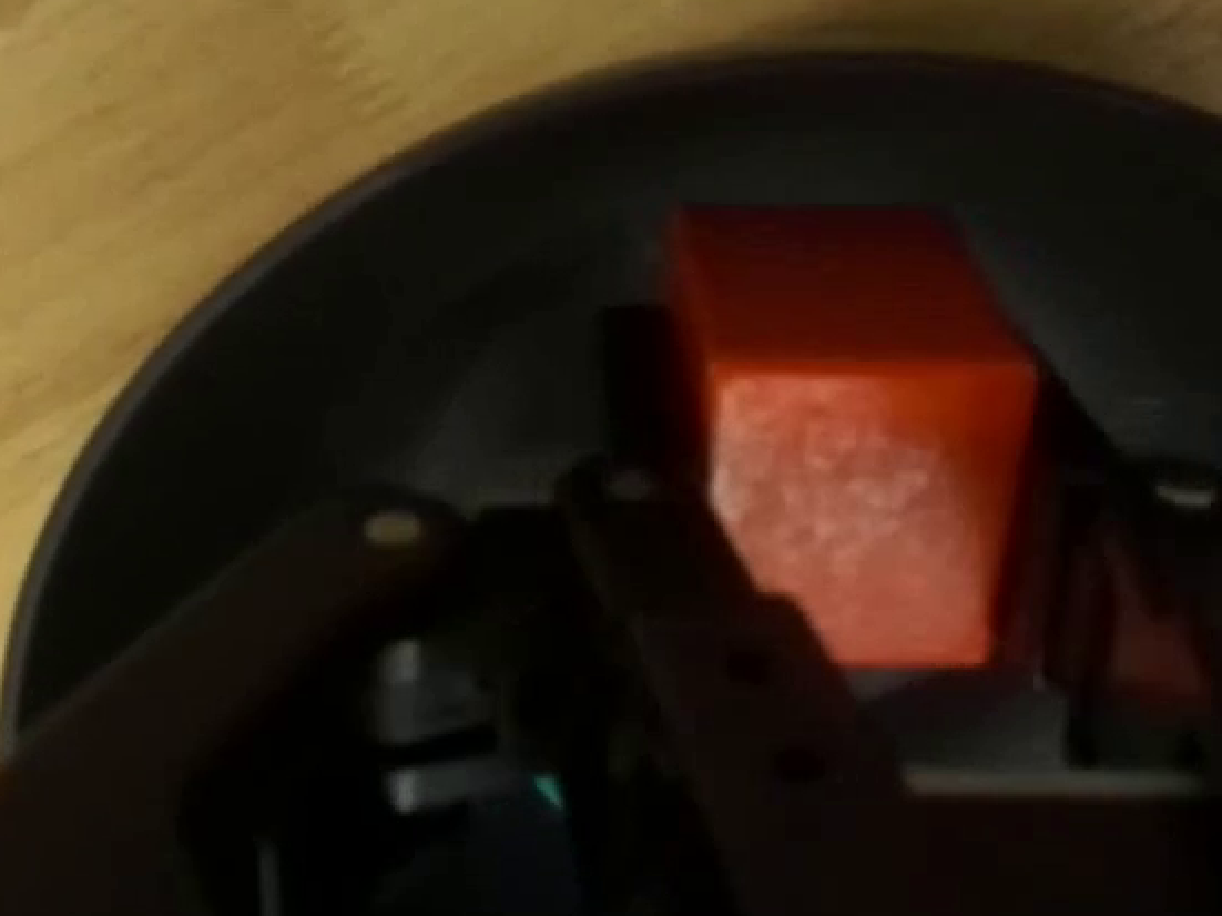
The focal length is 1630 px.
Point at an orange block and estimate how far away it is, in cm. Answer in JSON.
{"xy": [861, 360], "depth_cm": 14.1}
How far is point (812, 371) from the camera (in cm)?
14.0
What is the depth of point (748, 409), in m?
0.14
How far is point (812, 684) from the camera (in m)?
0.10
